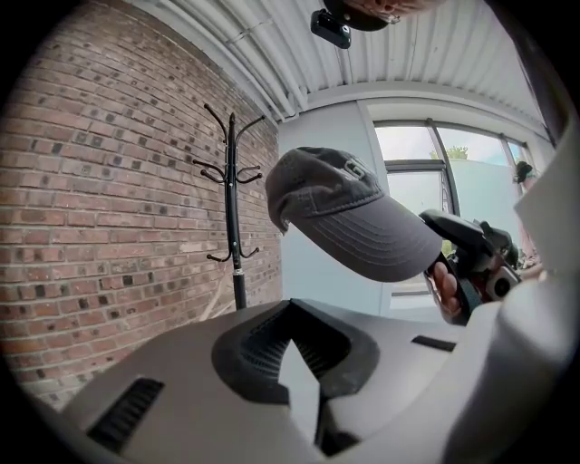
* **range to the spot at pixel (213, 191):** 77.3 cm
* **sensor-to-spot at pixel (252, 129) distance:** 111.2 cm
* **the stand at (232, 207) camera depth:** 55.4 cm
